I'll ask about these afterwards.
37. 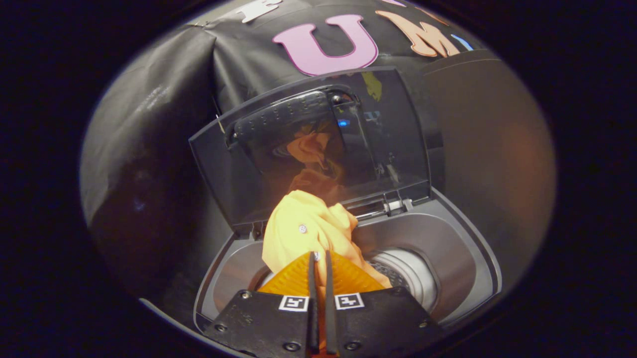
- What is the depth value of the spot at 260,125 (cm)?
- about 20.3cm
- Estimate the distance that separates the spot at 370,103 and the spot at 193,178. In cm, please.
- about 42.5cm
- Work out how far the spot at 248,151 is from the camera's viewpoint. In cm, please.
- about 22.5cm
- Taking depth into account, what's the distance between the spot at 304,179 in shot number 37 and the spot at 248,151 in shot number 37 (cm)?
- about 10.0cm
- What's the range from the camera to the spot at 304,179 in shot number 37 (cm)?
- about 24.9cm
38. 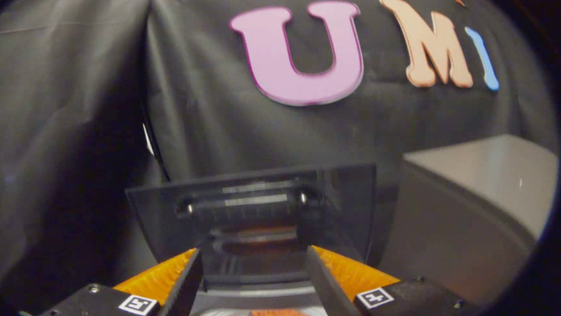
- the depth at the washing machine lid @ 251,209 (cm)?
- about 27.4cm
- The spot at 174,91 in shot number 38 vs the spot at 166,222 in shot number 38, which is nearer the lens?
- the spot at 166,222 in shot number 38
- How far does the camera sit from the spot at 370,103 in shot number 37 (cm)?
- about 19.2cm
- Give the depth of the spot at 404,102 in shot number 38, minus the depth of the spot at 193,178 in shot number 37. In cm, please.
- 13.6cm
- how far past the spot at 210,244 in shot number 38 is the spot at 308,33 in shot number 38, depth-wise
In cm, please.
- about 13.2cm
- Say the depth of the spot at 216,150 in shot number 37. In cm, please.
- about 22.7cm
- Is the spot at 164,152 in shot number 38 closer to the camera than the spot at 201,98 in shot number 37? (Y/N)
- N
